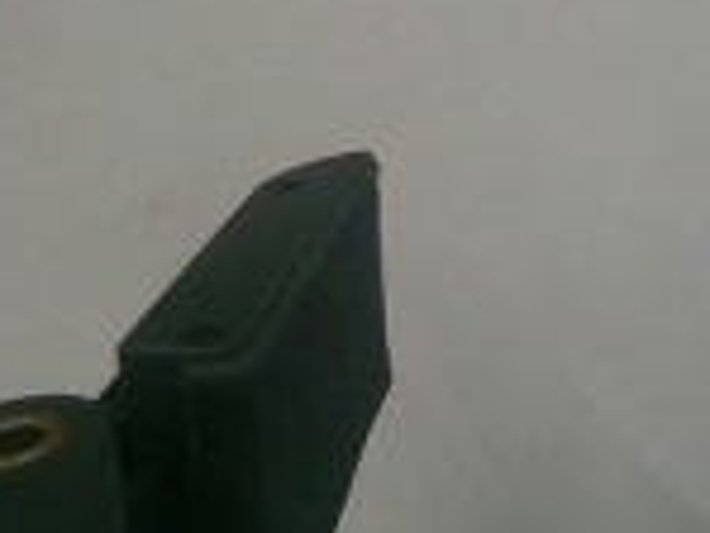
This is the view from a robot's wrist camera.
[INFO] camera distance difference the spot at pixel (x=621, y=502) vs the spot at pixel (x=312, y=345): 0.059 m
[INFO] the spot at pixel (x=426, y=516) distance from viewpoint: 0.144 m
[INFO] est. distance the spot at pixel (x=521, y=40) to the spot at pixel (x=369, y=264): 0.115 m
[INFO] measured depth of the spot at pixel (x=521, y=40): 0.198 m
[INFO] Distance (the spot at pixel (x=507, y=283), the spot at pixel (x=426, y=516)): 0.039 m
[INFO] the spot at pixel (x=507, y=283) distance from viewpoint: 0.164 m
